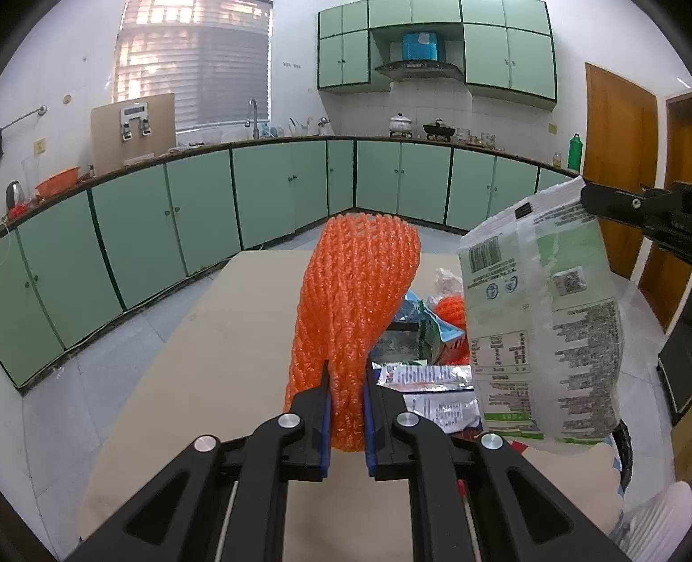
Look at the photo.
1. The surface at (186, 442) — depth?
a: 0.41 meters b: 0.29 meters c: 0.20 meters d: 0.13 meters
c
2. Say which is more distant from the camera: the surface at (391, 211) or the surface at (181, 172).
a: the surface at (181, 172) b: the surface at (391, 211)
b
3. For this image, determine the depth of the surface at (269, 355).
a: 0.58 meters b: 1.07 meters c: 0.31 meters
c
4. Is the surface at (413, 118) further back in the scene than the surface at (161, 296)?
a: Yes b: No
a
